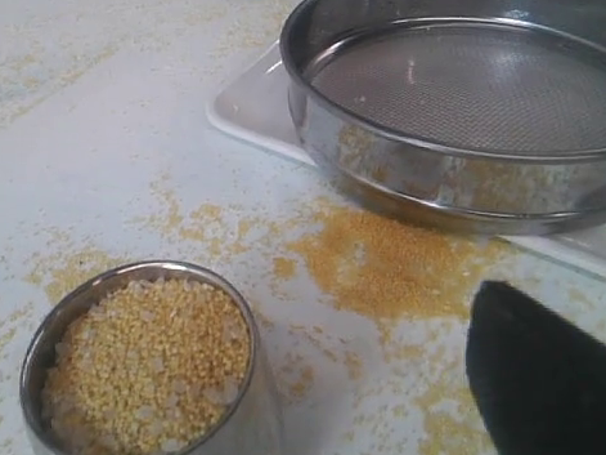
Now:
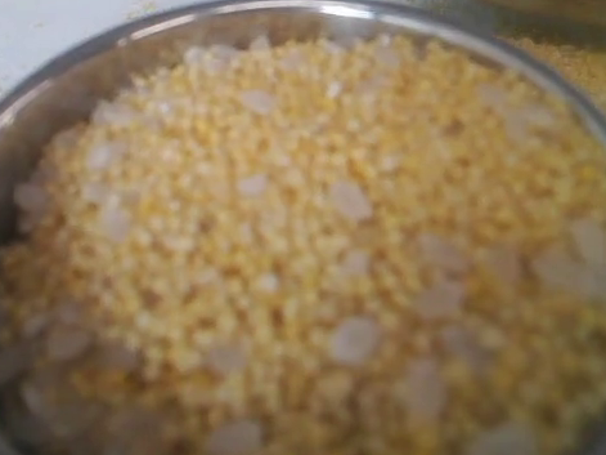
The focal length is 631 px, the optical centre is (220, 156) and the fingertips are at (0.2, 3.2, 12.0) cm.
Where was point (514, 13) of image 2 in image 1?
[387, 204]
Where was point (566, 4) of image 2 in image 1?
[409, 209]
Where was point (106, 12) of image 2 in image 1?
[137, 181]
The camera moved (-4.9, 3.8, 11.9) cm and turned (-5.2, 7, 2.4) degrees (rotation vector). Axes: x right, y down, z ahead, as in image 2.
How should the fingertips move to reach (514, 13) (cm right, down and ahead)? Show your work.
In image 1: (387, 204)
Lens distortion: small
Corrected for the turn = (387, 204) rotated by (5.2, -7, -2.4) degrees = (307, 141)
Shift in x = 307 - 514 = -207 px
Pixels from centre = 307 - 220 = 87 px
Depth = (focal length * move right - pixels from centre * move ahead) / shift = (631 * (-4.9) - 87 * 11.9) / (-207) = (-3091.9 - 1035.3) / (-207) = -4127.2 / (-207) = 19.9 cm
Right of the camera = (x - centre x) * depth / focal length = (514 - 220) * 19.9 / 631 = 9.3 cm
Down from the camera = (y - centre y) * depth / focal length = (13 - 156) * 19.9 / 631 = -4.5 cm
Offset = (right, down, depth) - fingertips = (9.3, -4.5, 19.9) - (0.2, 3.2, 12.0) = (9.1, -7.7, 7.9) cm
Is that point where the fingertips would close? no
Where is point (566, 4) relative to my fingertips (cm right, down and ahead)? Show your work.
In image 1: (409, 209)
Lens distortion: small
Corrected for the turn = (409, 209) rotated by (5.2, -7, -2.4) degrees = (328, 145)
Shift in x = 328 - 566 = -238 px
Pixels from centre = 328 - 220 = 108 px
Depth = (focal length * move right - pixels from centre * move ahead) / shift = (631 * (-4.9) - 108 * 11.9) / (-238) = (-3091.9 - 1285.2) / (-238) = -4377.1 / (-238) = 18.4 cm
Right of the camera = (x - centre x) * depth / focal length = (566 - 220) * 18.4 / 631 = 10.1 cm
Down from the camera = (y - centre y) * depth / focal length = (4 - 156) * 18.4 / 631 = -4.4 cm
Offset = (right, down, depth) - fingertips = (10.1, -4.4, 18.4) - (0.2, 3.2, 12.0) = (9.9, -7.6, 6.4) cm
Is that point where the fingertips would close? no
